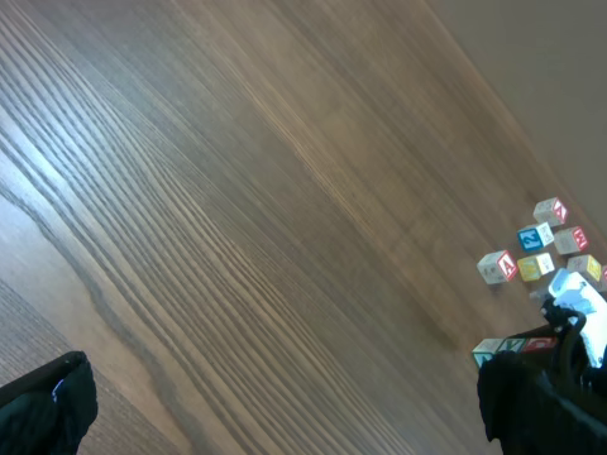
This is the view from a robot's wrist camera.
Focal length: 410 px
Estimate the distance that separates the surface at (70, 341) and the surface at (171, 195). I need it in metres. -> Best guess: 0.141 m.
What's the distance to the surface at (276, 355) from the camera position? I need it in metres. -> The depth is 0.369 m.
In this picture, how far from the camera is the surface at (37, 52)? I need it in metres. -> Its depth is about 0.336 m.
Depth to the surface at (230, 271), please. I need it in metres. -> I'd estimate 0.369 m.
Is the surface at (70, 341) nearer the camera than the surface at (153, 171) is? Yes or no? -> Yes.
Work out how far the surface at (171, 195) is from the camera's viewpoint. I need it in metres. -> The depth is 0.360 m.
